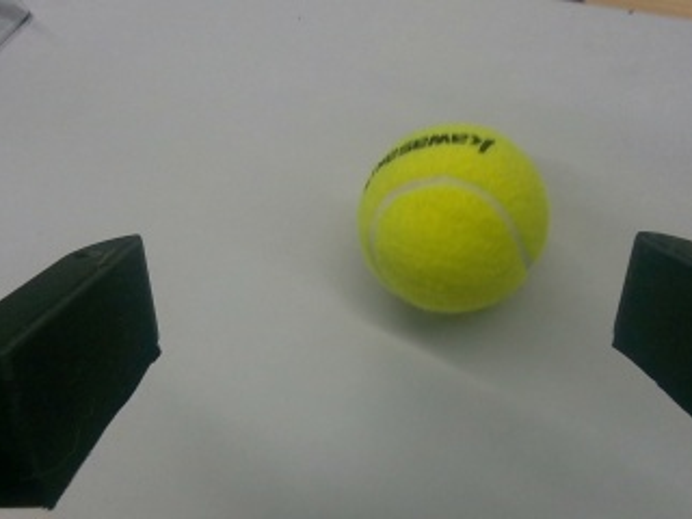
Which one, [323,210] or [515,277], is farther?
[323,210]

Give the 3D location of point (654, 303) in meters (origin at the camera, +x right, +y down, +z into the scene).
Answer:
(0.052, 0.007, 0.078)

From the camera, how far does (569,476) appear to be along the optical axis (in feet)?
0.513

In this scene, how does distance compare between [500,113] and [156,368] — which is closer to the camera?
[156,368]

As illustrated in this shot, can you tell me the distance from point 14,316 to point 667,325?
0.097 metres

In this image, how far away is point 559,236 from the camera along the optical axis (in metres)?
0.194

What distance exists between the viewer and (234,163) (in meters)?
0.248

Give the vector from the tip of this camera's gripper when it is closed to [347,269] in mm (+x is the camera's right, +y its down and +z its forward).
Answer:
(-10, -2, 96)

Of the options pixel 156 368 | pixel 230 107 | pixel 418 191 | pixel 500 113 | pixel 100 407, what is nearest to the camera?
pixel 100 407

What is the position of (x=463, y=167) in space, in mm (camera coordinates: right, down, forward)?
(36, -28, 143)

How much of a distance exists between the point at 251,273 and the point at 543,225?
127 millimetres

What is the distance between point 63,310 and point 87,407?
0.015m

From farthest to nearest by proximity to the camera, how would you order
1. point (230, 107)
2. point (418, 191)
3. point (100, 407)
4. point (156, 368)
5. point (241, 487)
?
point (230, 107), point (156, 368), point (241, 487), point (418, 191), point (100, 407)

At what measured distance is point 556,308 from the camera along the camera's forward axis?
0.182m

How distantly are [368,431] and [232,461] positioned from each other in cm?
5.5

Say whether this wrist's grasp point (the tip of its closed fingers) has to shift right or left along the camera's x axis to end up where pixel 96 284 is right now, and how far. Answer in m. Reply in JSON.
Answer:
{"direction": "left", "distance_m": 0.048}

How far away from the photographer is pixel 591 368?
169 millimetres

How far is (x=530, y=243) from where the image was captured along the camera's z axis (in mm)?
149

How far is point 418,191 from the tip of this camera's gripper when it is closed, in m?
0.045

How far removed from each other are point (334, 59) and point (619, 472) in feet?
0.777

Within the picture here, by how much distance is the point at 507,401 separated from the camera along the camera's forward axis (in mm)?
171

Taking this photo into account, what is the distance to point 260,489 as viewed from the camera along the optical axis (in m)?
0.176

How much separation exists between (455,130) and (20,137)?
0.915ft

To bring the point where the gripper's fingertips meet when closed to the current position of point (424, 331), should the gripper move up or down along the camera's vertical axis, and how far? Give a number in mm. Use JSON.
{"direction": "down", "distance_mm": 23}

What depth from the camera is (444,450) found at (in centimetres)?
16.8

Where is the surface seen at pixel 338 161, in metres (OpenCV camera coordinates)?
(-0.004, -0.049, 0.235)

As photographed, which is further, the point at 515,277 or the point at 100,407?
the point at 515,277
